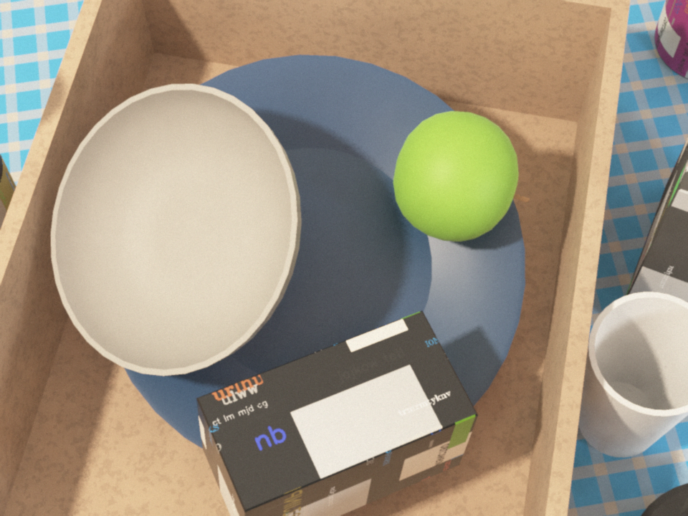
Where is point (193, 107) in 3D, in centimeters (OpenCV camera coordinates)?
(-7.8, -7.7, 64.5)

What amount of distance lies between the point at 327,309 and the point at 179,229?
94 millimetres

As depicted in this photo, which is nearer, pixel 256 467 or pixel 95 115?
pixel 256 467

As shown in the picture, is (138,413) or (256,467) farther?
(138,413)

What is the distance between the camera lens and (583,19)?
71.1cm

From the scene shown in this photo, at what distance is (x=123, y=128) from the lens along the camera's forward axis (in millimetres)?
658

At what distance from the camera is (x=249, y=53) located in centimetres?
80.7

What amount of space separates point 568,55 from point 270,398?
0.290 meters

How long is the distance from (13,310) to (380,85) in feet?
0.769

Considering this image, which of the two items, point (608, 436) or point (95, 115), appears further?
point (95, 115)

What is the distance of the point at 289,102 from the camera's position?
27.58 inches

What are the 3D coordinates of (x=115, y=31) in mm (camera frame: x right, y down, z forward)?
(-135, -133, 736)

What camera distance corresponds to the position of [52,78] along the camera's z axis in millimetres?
823

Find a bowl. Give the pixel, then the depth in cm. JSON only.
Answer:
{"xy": [175, 229], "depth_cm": 66.5}

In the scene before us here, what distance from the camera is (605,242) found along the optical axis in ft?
2.516

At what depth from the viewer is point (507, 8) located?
716mm

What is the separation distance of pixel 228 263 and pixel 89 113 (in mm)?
138

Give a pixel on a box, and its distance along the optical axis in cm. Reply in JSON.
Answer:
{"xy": [338, 425], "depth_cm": 59.4}

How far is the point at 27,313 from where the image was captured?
2.201ft
